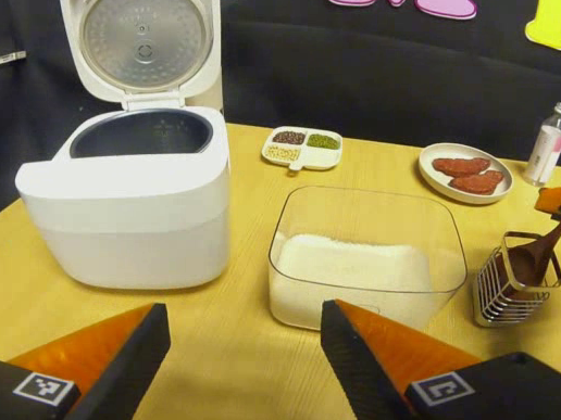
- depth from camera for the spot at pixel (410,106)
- About 74.2 cm.
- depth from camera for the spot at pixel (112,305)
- About 38.0 cm.
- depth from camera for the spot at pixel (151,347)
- About 12.6 cm.
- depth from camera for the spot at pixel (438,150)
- About 67.3 cm.
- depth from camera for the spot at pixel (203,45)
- About 44.9 cm.
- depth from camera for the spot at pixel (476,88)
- About 67.3 cm.
